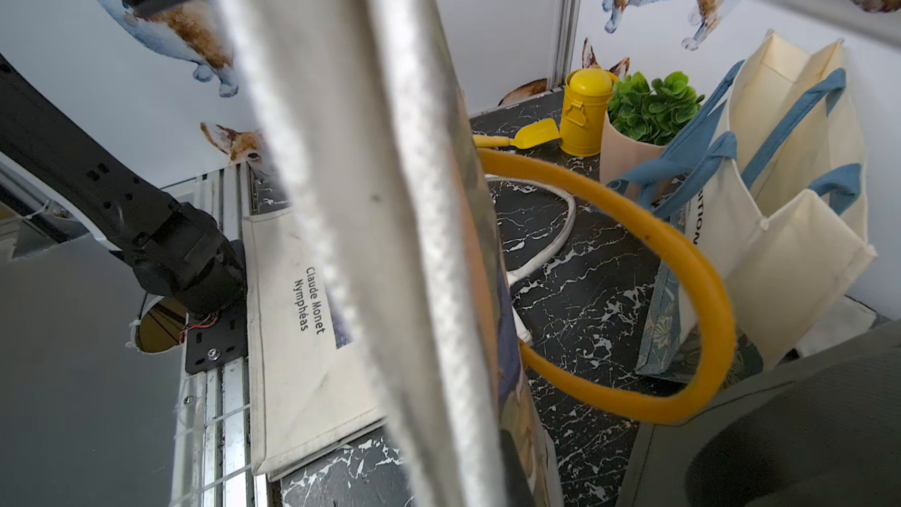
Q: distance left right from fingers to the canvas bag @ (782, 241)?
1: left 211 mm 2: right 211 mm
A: 2
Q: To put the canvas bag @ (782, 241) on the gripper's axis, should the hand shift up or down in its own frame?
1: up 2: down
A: 2
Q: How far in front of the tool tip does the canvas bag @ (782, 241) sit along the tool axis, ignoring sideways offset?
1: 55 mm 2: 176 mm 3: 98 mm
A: 2
